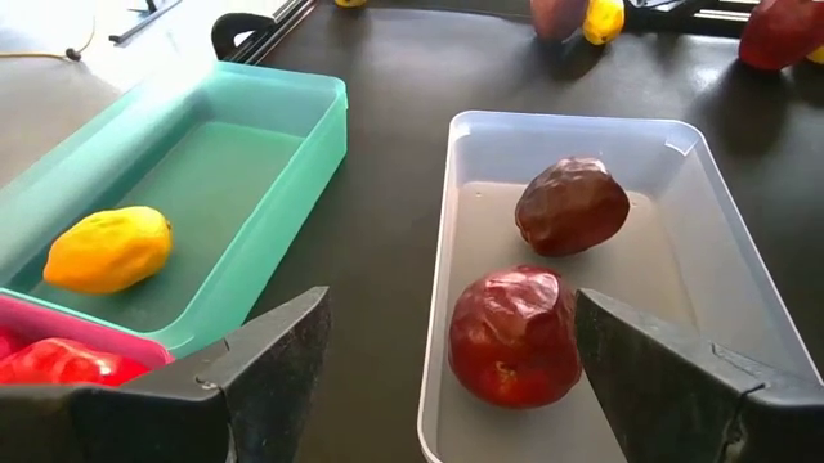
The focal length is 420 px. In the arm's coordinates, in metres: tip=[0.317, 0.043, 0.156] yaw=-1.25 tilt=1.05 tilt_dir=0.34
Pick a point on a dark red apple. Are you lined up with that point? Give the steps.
Dark red apple: pixel (513, 349)
Spot straight below the gripper: (443, 456)
Error right in the picture ≈ 0.032 m
Error up in the picture ≈ 0.028 m
Picture right, in the arm's axes = (cos(yaw), sin(yaw)) = (cos(-1.25), sin(-1.25)) = (0.315, -0.949)
Picture up, in the arm's axes = (-sin(yaw), cos(yaw)) = (0.949, 0.315)
Move = error right · picture right + error up · picture up = 0.032 · (0.315, -0.949) + 0.028 · (0.949, 0.315) = (0.037, -0.022) m
New position = tip + move = (0.317, 0.043) + (0.037, -0.022) = (0.354, 0.021) m
Length of the move = √(0.037² + (-0.022)²) = 0.043 m
Lined up (within 0.02 m)? 0.043 ≥ 0.02, so no
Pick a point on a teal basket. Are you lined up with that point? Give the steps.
Teal basket: pixel (215, 148)
Spot straight below the gripper: (443, 456)
Error right in the picture ≈ -0.209 m
Error up in the picture ≈ 0.268 m
Picture right, in the arm's axes = (cos(yaw), sin(yaw)) = (cos(-1.25), sin(-1.25)) = (0.315, -0.949)
Picture up, in the arm's axes = (-sin(yaw), cos(yaw)) = (0.949, 0.315)
Move = error right · picture right + error up · picture up = -0.209 · (0.315, -0.949) + 0.268 · (0.949, 0.315) = (0.188, 0.283) m
New position = tip + move = (0.317, 0.043) + (0.188, 0.283) = (0.505, 0.326) m
Length of the move = √(0.188² + 0.283²) = 0.340 m
Lined up (within 0.02 m)? 0.340 ≥ 0.02, so no
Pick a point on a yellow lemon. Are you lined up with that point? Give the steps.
Yellow lemon: pixel (110, 251)
Spot straight below the gripper: (443, 456)
Error right in the picture ≈ -0.216 m
Error up in the picture ≈ 0.112 m
Picture right, in the arm's axes = (cos(yaw), sin(yaw)) = (cos(-1.25), sin(-1.25)) = (0.315, -0.949)
Picture up, in the arm's axes = (-sin(yaw), cos(yaw)) = (0.949, 0.315)
Move = error right · picture right + error up · picture up = -0.216 · (0.315, -0.949) + 0.112 · (0.949, 0.315) = (0.038, 0.240) m
New position = tip + move = (0.317, 0.043) + (0.038, 0.240) = (0.355, 0.283) m
Length of the move = √(0.038² + 0.240²) = 0.243 m
Lined up (within 0.02 m)? 0.243 ≥ 0.02, so no
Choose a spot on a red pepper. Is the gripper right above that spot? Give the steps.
Red pepper: pixel (56, 362)
Spot straight below the gripper: (443, 456)
Error right in the picture ≈ -0.184 m
Error up in the picture ≈ 0.025 m
Picture right, in the arm's axes = (cos(yaw), sin(yaw)) = (cos(-1.25), sin(-1.25)) = (0.315, -0.949)
Picture up, in the arm's axes = (-sin(yaw), cos(yaw)) = (0.949, 0.315)
Move = error right · picture right + error up · picture up = -0.184 · (0.315, -0.949) + 0.025 · (0.949, 0.315) = (-0.034, 0.182) m
New position = tip + move = (0.317, 0.043) + (-0.034, 0.182) = (0.283, 0.225) m
Length of the move = √((-0.034)² + 0.182²) = 0.185 m
Lined up (within 0.02 m)? 0.185 ≥ 0.02, so no
